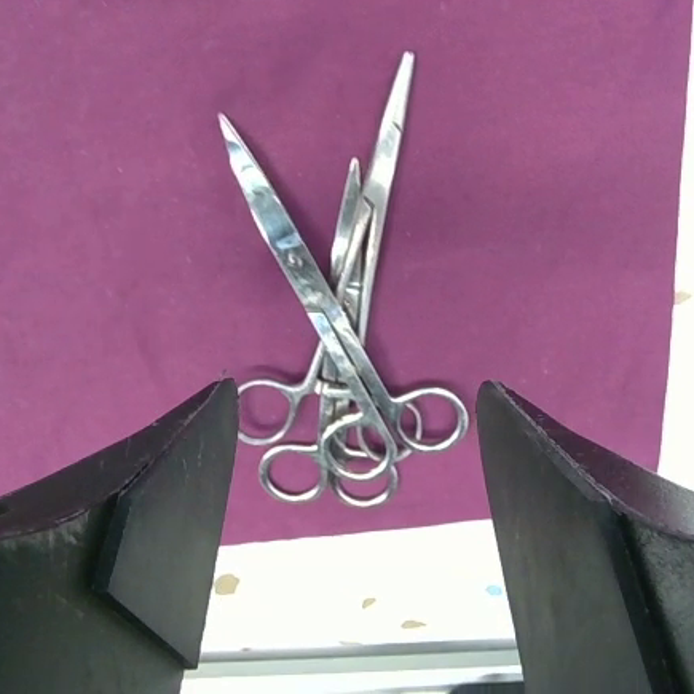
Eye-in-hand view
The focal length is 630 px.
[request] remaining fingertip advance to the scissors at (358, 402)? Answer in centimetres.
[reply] 4.0cm
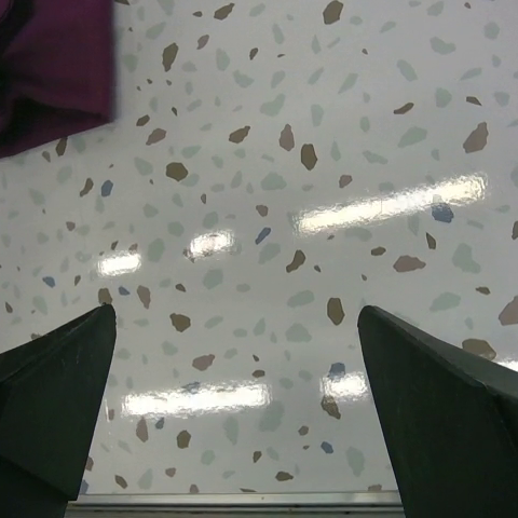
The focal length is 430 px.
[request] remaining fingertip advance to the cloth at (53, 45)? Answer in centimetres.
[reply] 31.7cm
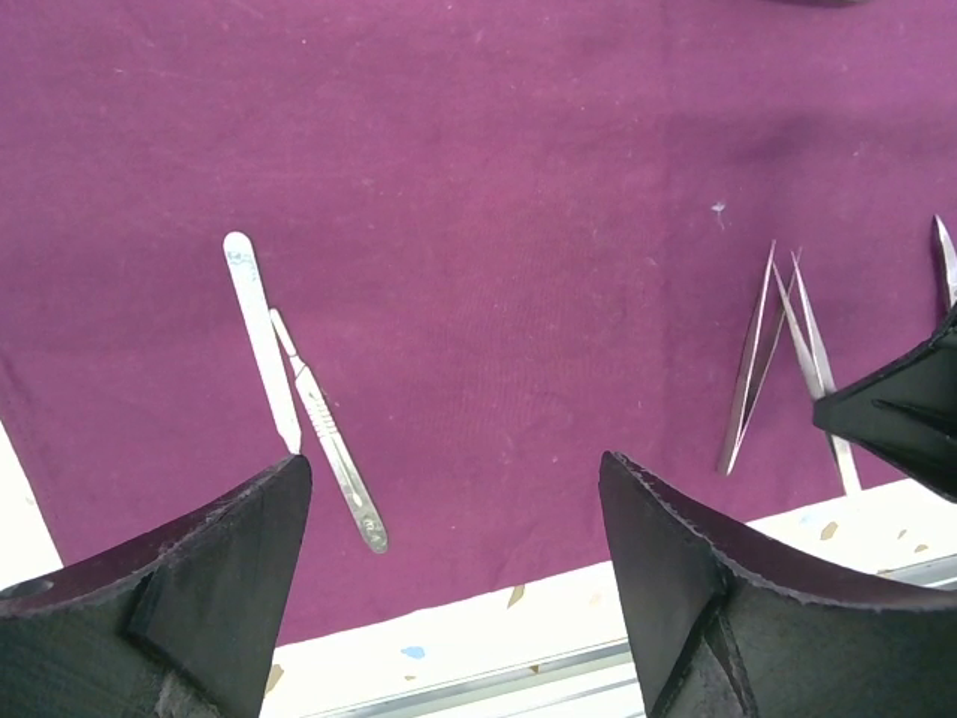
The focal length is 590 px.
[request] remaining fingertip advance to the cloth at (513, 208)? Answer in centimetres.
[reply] 14.8cm
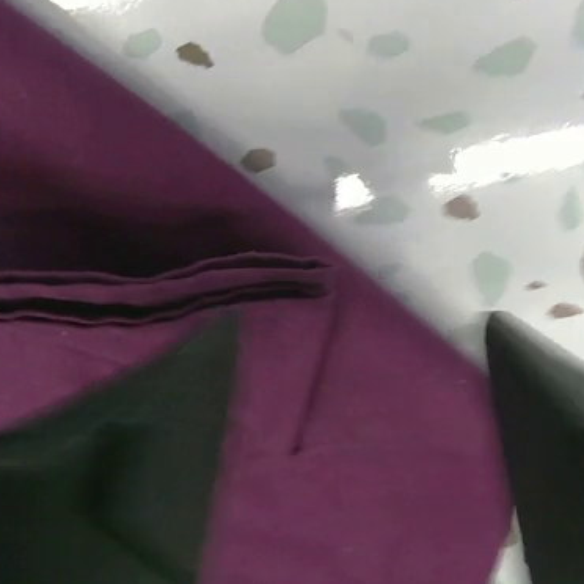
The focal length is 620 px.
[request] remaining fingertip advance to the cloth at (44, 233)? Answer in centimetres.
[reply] 4.1cm
